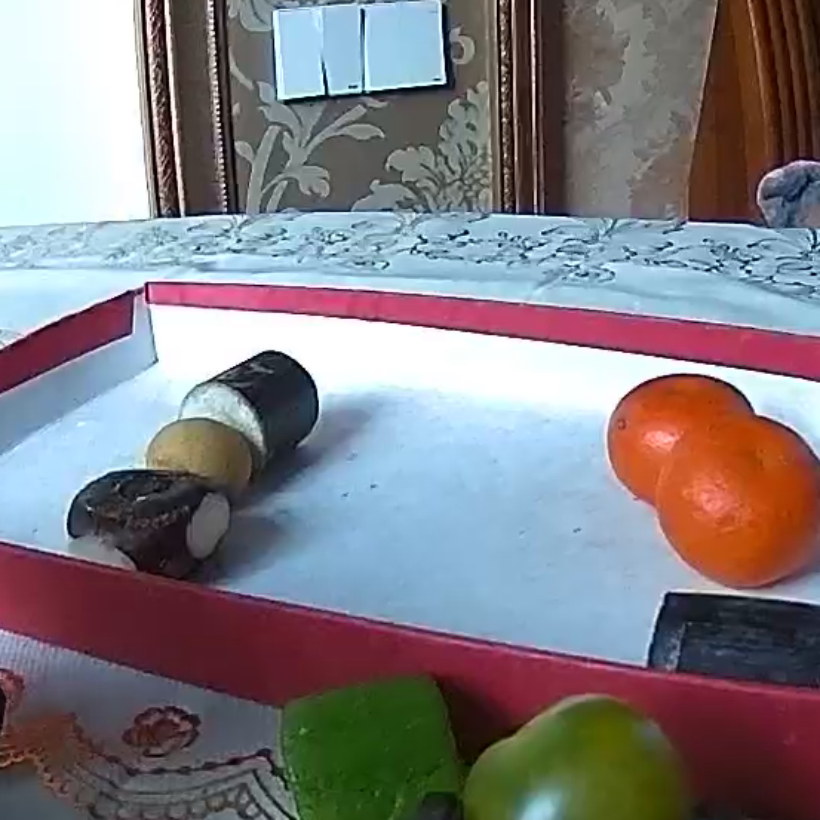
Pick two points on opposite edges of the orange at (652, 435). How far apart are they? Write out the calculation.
Real span ~ 4.0 cm
Edges: (613, 471), (715, 378)
Span in the image = sqrt((715 - 613)**2 + (471 - 378)**2) = 138 px
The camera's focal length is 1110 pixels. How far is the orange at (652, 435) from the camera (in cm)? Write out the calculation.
Depth = focal length * real span / span in the image = 1110 * 4.0 / 138 = 32.2 cm
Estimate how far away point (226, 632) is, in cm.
22.7
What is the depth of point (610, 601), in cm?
27.7
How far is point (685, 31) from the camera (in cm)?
123.3
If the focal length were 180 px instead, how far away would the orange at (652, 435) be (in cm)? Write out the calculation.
Depth = focal length * real span / span in the image = 180 * 4.0 / 138 = 5.2 cm
